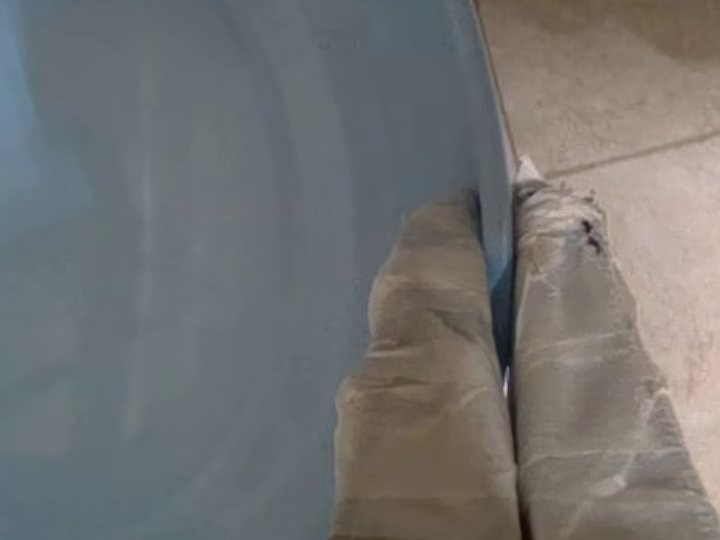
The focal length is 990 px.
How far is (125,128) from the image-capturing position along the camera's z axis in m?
0.180

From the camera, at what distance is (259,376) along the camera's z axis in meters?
0.177

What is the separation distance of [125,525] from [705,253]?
0.503m

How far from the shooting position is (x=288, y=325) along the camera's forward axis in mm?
173

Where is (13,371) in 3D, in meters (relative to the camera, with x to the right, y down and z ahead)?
(-0.067, 0.020, 0.196)

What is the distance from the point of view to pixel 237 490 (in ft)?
0.586

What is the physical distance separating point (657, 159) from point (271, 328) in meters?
0.493

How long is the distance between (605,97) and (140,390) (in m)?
0.494

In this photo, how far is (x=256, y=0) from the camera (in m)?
0.160

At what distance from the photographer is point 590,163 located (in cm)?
63.1

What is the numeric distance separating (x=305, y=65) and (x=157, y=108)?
0.105 ft

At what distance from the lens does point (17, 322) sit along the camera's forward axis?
194 mm

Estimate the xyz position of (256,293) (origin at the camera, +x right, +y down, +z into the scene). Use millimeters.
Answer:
(-18, 4, 176)

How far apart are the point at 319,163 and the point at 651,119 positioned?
49.5 centimetres

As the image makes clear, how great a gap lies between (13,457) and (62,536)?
0.018 m

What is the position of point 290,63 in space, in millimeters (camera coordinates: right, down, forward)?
(-11, -33, 161)

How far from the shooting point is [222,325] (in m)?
0.180

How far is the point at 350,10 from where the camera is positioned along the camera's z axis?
0.488ft
